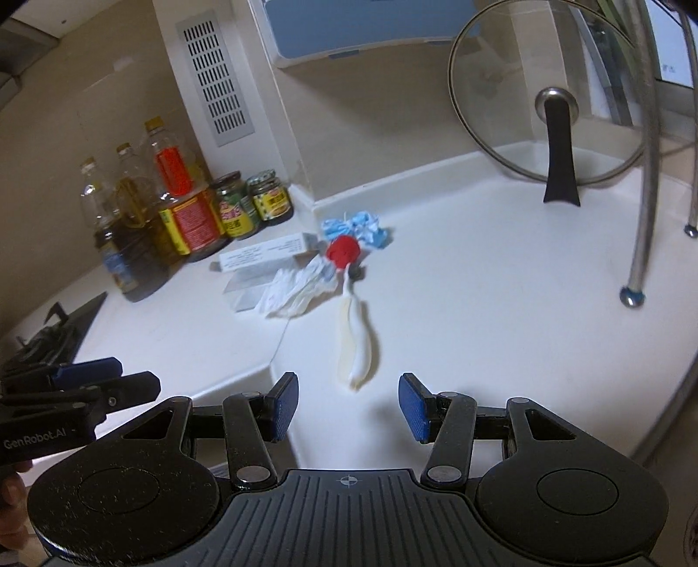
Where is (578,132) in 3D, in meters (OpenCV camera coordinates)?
(0.413, -0.302, 0.411)

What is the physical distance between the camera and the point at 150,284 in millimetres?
521

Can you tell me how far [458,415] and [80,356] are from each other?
606mm

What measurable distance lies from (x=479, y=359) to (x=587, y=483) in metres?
0.196

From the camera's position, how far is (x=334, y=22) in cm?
27.2

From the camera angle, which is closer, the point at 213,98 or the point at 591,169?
the point at 591,169

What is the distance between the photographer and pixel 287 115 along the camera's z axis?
0.382m

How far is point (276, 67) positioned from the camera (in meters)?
0.341

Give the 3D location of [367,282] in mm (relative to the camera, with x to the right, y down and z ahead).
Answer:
(24, -22, 356)

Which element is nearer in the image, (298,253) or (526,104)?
(298,253)

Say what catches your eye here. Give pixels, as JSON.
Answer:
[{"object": "hob", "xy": [49, 331]}]

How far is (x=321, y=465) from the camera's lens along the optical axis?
0.195m

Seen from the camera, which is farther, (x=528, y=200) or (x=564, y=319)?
(x=528, y=200)

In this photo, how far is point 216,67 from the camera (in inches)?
18.63

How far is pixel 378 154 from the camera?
0.448 meters

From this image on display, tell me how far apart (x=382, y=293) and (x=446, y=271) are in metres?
0.073

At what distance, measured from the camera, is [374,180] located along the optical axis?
466mm

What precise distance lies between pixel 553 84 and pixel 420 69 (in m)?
0.266
